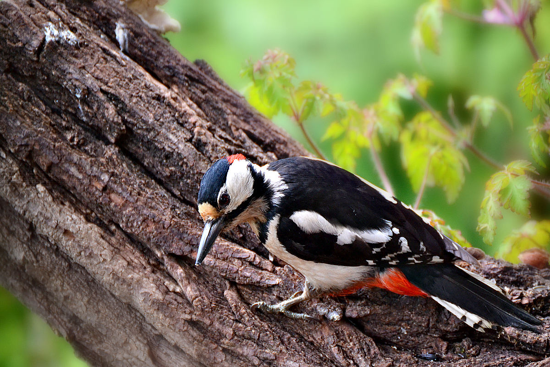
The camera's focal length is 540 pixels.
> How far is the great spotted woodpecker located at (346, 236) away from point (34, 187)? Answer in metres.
About 0.178 m.
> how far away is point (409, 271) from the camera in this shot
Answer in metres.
About 0.303 m.
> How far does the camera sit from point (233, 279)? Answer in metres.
About 0.316 m.
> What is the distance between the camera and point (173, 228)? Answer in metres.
About 0.319 m.
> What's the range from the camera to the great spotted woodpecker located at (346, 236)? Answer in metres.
About 0.295 m.
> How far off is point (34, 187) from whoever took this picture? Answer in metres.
About 0.303 m.
